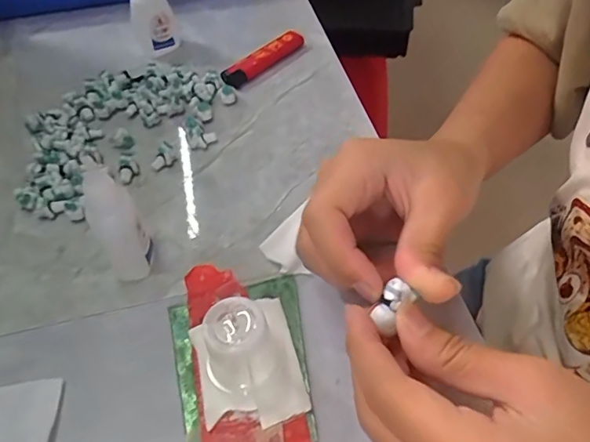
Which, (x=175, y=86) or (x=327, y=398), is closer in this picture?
(x=327, y=398)

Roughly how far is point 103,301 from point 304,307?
0.111 meters

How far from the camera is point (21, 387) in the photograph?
0.238 metres

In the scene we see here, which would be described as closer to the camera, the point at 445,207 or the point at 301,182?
the point at 445,207

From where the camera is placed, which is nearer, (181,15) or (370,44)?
(181,15)

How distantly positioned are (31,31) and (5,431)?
371 mm

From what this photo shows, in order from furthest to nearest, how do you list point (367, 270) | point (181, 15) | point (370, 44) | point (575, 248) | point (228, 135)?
point (370, 44), point (181, 15), point (228, 135), point (575, 248), point (367, 270)

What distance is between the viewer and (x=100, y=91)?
380 millimetres

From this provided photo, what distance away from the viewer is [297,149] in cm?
33.9

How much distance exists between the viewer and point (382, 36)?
82.8 centimetres

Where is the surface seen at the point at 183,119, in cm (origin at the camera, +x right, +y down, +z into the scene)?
(-8.0, -7.3, 35.2)

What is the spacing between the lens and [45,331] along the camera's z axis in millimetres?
259

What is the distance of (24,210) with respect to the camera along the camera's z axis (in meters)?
0.312

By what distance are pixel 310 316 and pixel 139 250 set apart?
0.099 metres

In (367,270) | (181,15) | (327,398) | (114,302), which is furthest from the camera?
(181,15)

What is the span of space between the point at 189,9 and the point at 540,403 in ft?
1.451

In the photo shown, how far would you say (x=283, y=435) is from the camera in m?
0.216

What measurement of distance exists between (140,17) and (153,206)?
196mm

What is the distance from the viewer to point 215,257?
285mm

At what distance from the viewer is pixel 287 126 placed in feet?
1.155

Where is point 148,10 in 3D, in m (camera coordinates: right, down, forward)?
(-0.125, -0.179, 0.420)

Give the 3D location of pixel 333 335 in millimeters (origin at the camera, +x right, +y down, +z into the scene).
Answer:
(19, 57, 247)

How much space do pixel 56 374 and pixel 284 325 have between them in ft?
0.374
